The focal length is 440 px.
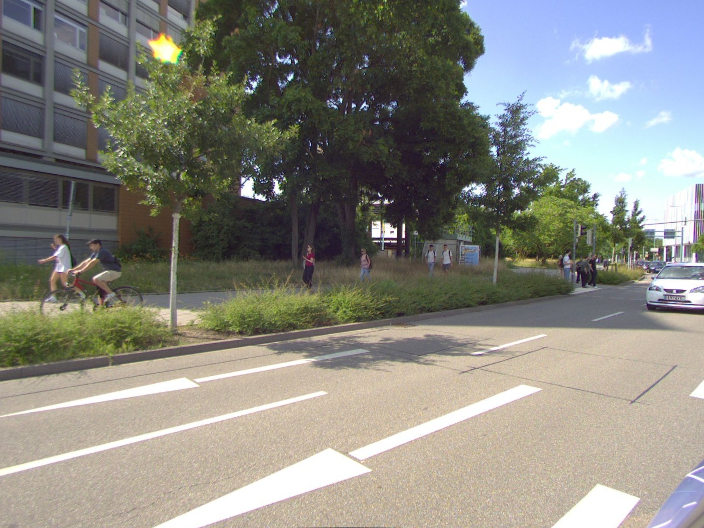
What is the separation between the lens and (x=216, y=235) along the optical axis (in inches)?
1044

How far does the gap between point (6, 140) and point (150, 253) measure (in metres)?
16.1

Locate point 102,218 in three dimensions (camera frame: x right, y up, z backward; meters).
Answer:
(-12.87, 2.28, -22.49)

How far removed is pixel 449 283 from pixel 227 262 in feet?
42.4

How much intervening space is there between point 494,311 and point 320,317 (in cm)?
561

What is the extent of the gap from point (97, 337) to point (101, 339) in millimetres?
56

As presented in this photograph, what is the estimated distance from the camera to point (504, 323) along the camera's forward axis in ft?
33.9

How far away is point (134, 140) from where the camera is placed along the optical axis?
636cm

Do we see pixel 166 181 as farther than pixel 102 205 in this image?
No

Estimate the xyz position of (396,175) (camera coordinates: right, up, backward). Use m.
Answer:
(1.94, 3.73, -19.18)

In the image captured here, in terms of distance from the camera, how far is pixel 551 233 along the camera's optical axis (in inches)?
1857

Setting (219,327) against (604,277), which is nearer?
(219,327)

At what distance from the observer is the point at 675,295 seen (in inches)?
516

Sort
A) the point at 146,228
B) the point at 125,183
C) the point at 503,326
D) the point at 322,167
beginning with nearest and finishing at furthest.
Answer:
the point at 125,183
the point at 503,326
the point at 322,167
the point at 146,228

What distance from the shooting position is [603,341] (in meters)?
8.18

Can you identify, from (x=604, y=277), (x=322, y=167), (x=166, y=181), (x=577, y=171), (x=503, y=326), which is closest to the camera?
(x=166, y=181)

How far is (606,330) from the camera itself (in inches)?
368

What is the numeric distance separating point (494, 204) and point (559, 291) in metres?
5.39

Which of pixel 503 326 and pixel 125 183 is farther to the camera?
pixel 503 326

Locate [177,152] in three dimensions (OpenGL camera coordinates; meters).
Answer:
(-2.72, 1.68, -6.81)

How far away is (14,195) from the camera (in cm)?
1887

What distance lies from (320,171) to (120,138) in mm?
10451

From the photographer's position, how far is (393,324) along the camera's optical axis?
10194 millimetres
